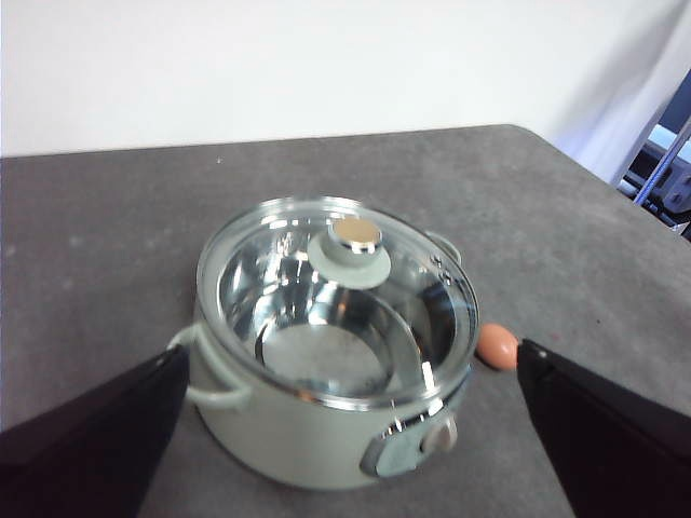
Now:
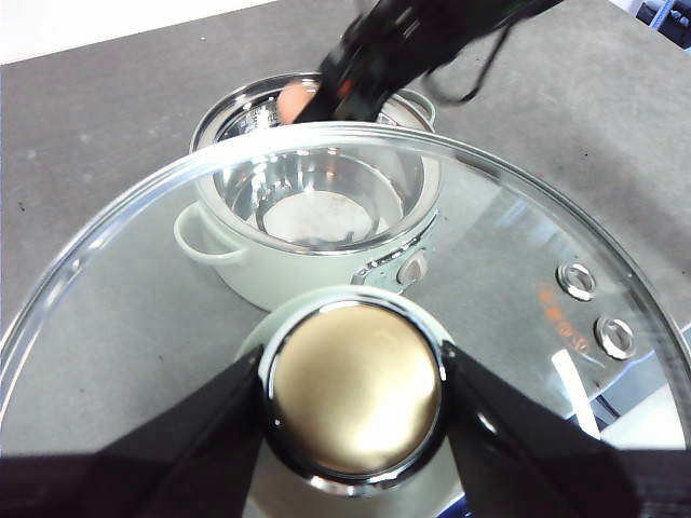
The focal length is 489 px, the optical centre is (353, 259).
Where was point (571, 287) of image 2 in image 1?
hidden
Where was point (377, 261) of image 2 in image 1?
[402, 423]
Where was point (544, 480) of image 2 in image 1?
on the gripper
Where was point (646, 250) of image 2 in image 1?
hidden
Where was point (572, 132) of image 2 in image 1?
[582, 296]
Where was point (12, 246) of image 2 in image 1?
out of view
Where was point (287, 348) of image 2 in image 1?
moved
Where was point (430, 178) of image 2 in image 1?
[460, 330]
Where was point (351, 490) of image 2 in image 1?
out of view
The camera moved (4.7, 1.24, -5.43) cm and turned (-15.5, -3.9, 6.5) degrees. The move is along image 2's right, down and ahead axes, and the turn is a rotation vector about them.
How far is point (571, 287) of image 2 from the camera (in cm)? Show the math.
Same point in image 1: hidden, so can't triangulate
Estimated depth ≈ 51.8 cm
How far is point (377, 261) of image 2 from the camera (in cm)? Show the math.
Same point in image 1: (402, 423)
Lens distortion: small
Without the rotation = (402, 423) rotated by (15.5, 3.9, -6.5) degrees = (443, 278)
Parallax in x = 443 − 377 = 66 px
Pixels from centre = 443 − 353 = 90 px
Depth = (focal length × move right − pixels from centre × move ahead) / parallax = (489 × 4.7 − 90 × (-5.43)) / 66 = (2298.3 − (-488.7)) / 66 = 2787 / 66 = 42.2 cm
